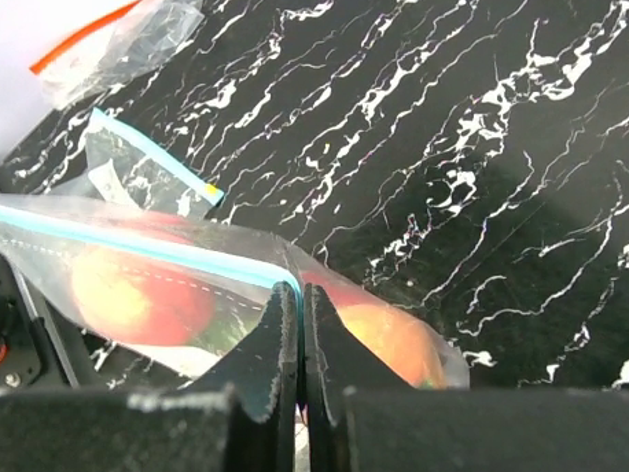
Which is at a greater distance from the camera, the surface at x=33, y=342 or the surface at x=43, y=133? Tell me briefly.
That's the surface at x=43, y=133.
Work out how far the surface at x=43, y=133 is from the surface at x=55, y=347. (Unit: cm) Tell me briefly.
Best guess: 32.5 centimeters.
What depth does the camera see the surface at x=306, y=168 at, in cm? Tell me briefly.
I'd say 53.3 centimeters.
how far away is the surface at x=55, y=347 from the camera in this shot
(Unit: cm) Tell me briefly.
58.4 centimeters from the camera.
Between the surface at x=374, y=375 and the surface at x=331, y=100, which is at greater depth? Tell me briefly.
The surface at x=331, y=100 is farther.
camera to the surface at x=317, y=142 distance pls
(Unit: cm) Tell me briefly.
It's 53.9 centimeters away.
